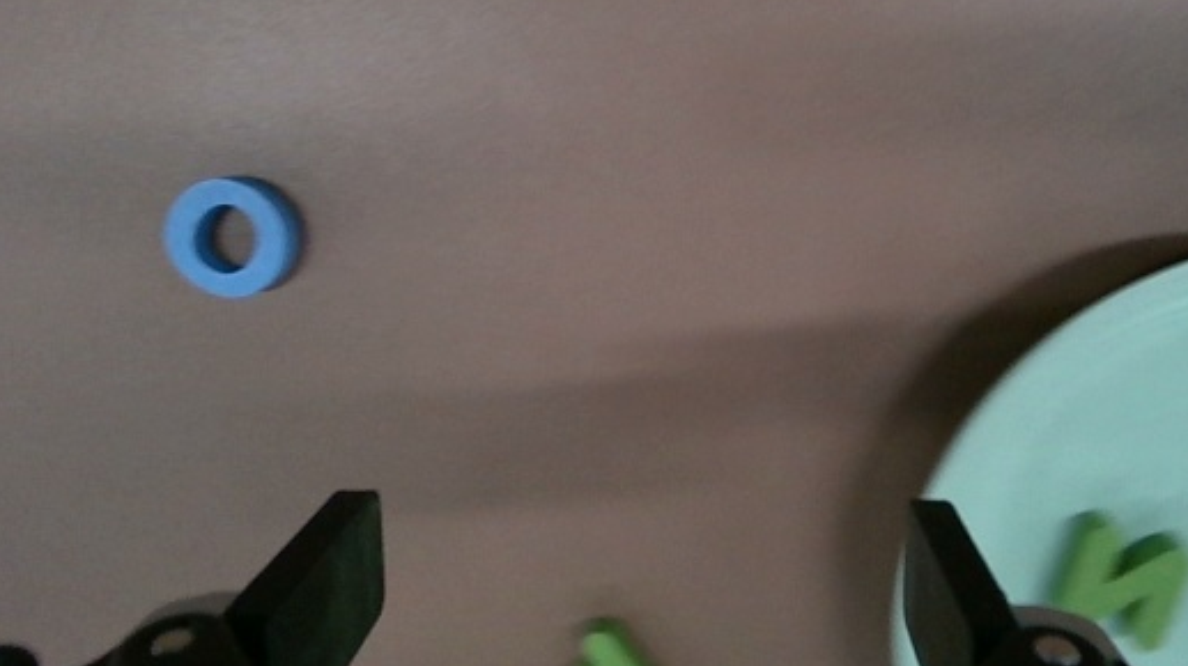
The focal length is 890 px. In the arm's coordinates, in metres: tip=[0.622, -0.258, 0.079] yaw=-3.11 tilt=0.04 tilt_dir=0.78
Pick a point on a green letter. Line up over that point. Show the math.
Green letter: at (1111, 579)
Going straight down, the gripper lands at: (673, 395)
Offset right in the image: about 0.119 m
Offset up in the image: about -0.049 m
Image right, in the arm's axes = (cos(yaw), sin(yaw)) = (cos(-3.11), sin(-3.11)) = (-1.000, -0.032)
Image up, in the arm's axes = (-sin(yaw), cos(yaw)) = (0.032, -1.000)
Move = offset right * image right + offset up * image up = 0.119 * (-1.000, -0.032) + (-0.049) * (0.032, -1.000) = (-0.121, 0.045) m
Goal = tip + move = (0.622, -0.258) + (-0.121, 0.045) = (0.501, -0.213) m
Length of the move = sqrt((-0.121)^2 + 0.045^2) = 0.129 m
Already lined up (within 0.02 m)? 0.129 >= 0.02, so no
